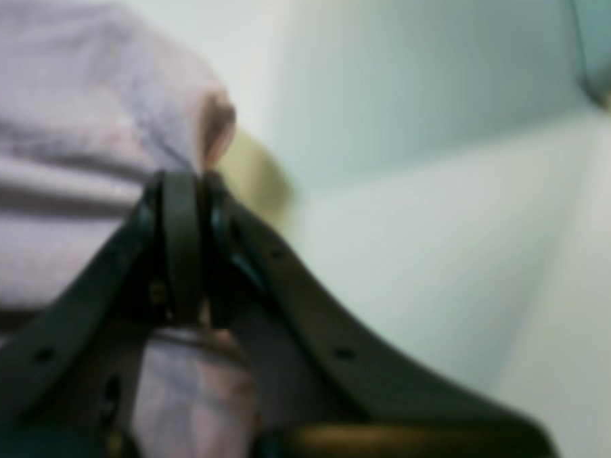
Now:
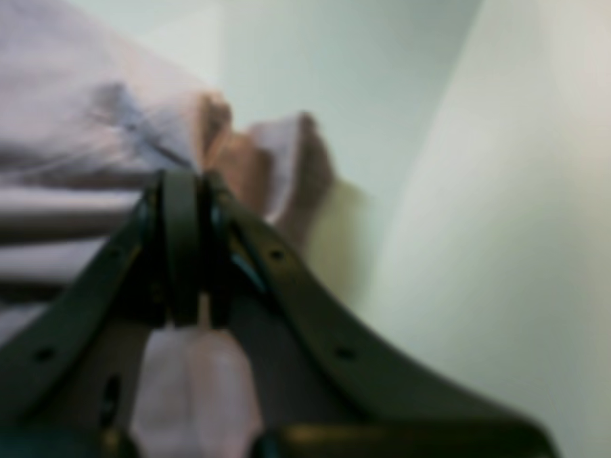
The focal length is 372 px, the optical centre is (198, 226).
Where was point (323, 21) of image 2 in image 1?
[366, 255]
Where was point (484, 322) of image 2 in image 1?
out of view
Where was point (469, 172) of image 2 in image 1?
out of view
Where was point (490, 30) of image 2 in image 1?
[565, 281]
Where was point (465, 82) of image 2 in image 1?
[529, 357]
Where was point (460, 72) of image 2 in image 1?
[524, 342]
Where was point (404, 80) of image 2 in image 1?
[456, 349]
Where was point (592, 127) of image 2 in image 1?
out of view
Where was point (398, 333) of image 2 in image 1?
out of view
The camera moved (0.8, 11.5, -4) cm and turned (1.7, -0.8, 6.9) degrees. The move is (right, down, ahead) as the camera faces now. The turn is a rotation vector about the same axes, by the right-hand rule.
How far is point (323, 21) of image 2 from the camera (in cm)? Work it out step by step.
Same point in image 1: (366, 255)
Lens distortion: small
With the camera's turn undone = (366, 255) rotated by (-1.7, 0.8, -6.9) degrees = (376, 245)
Disparity in y = 245 - 21 = 224 px
Pixels from centre = 245 - 226 = 19 px
Depth = (focal length * move down - pixels from centre * move ahead) / disparity = (372 * 11.5 - 19 * (-4)) / 224 = (4278 - (-76)) / 224 = 4354 / 224 = 19.4 cm
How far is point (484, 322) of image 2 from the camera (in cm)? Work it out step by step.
Same point in image 1: out of view, so can't triangulate
Estimated depth ≈ 15.7 cm
